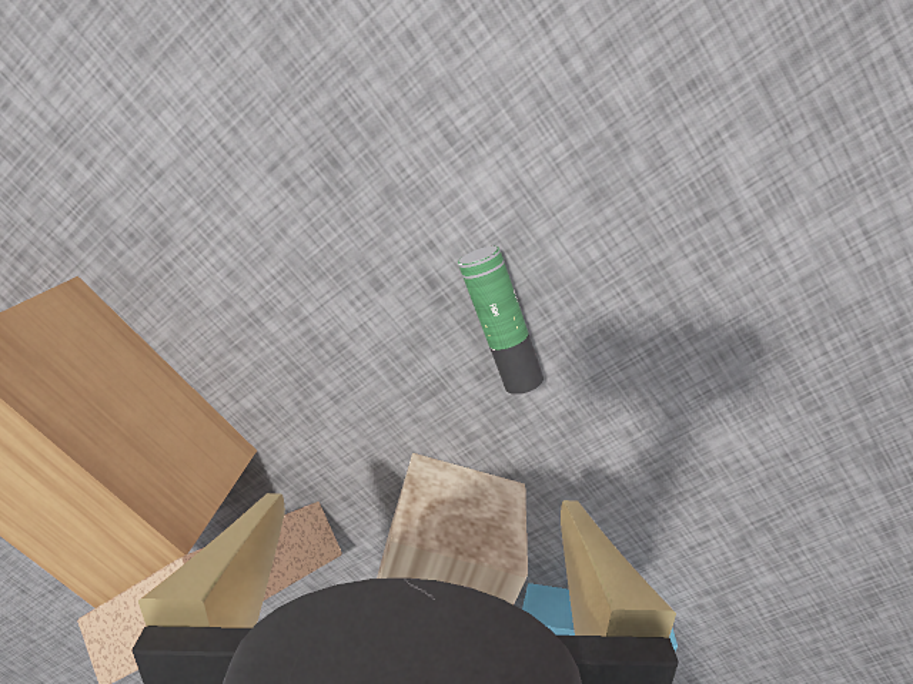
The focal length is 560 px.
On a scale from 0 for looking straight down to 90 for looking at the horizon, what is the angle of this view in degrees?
26 degrees

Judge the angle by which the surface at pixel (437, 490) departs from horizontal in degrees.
90 degrees

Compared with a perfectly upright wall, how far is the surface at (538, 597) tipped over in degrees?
0 degrees

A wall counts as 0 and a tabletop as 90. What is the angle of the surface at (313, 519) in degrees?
0 degrees

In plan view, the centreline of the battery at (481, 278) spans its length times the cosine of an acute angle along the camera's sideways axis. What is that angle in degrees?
70 degrees

